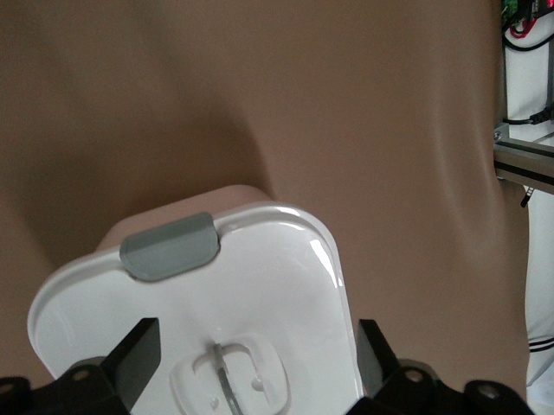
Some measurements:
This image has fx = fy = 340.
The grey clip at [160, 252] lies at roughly 8.8 inches from the camera.
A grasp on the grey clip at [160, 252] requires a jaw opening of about 1.4 inches.
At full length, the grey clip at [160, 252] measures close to 2.5 inches.
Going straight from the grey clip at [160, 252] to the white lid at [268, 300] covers 3.7 inches.
